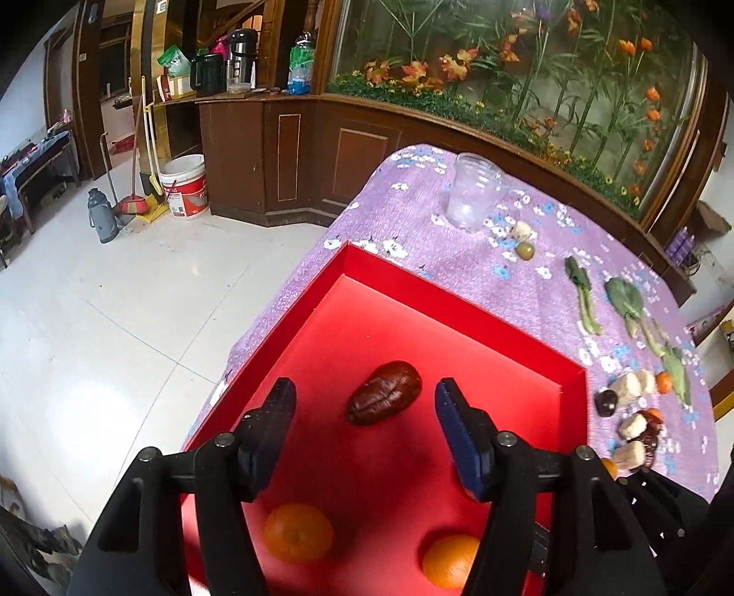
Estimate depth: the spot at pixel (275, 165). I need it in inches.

It's 48.0 in away.

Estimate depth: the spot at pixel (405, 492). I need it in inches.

It's 5.5 in away.

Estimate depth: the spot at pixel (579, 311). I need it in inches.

It's 11.3 in away.

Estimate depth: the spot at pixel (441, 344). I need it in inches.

It's 8.3 in away.

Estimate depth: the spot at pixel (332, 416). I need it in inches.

It's 6.3 in away.

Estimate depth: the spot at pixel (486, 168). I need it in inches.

It's 12.0 in away.

